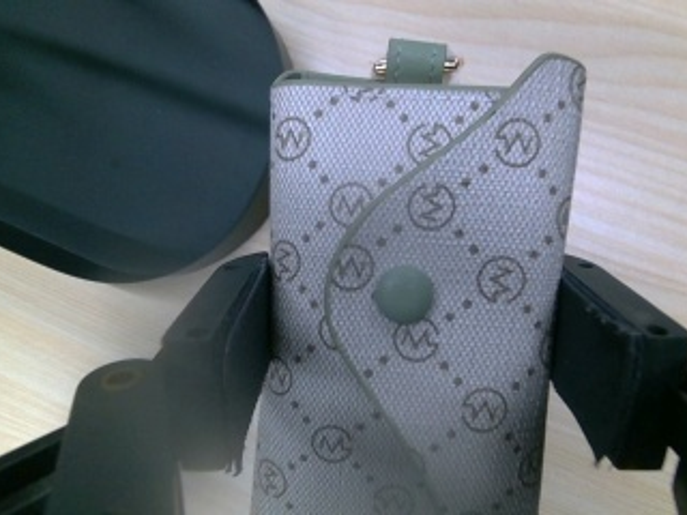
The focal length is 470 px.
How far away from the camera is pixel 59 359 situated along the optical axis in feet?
0.79

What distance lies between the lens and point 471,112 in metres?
0.07

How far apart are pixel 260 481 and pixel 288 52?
0.619 feet

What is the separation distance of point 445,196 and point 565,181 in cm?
1.9

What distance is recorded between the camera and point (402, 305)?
0.07 m

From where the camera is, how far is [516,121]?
69mm

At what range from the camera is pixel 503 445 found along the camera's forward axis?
0.248 feet

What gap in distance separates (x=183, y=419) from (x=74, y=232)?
0.672ft

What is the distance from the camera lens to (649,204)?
0.20m

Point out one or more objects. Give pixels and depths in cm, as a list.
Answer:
- grey patterned key pouch (421, 290): 7.3 cm

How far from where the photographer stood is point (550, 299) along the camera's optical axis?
0.07m

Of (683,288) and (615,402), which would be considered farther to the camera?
(683,288)

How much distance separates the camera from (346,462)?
0.272 ft

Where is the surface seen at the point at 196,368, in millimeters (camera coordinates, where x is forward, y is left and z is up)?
(65, 20, -15)

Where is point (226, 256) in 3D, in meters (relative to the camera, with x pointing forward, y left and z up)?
(0.223, 0.055, 0.000)

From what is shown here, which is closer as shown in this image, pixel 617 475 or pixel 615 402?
pixel 615 402

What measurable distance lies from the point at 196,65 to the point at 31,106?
0.09 meters

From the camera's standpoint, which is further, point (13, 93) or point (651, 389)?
point (13, 93)
